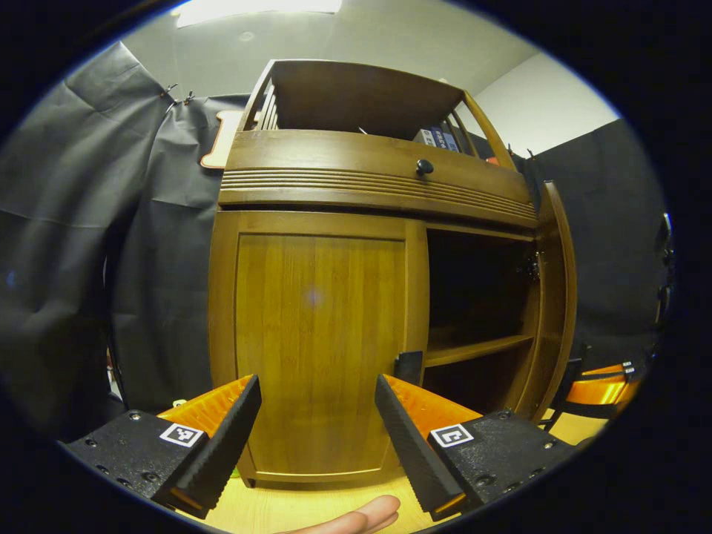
1. Is the distance from the camera to the surface at (242, 170) greater than the distance to the surface at (156, 410)? True or false?
false
2. At what distance from the camera does the surface at (305, 253) appear (cm)? Use a full sentence.
The surface at (305, 253) is at a depth of 25.1 centimetres.
3. Tell me the distance between the camera and the surface at (278, 326). Give it in cm. Use a full sentence.
Relative to the camera, the surface at (278, 326) sits at a depth of 23.5 centimetres.
4. What's the camera's distance to the surface at (337, 114) (cm)? Use a full sentence.
The surface at (337, 114) appears at a camera distance of 58.3 centimetres.
5. Distance of the surface at (337, 114) relative to the surface at (305, 253) (cm)? Use a full sentence.
Taking depth into account, the surface at (305, 253) and the surface at (337, 114) are 60.9 centimetres apart.
6. From the camera, how far is the surface at (432, 153) (cm)? Use a full sentence.
The camera is separated from the surface at (432, 153) by 31.8 centimetres.
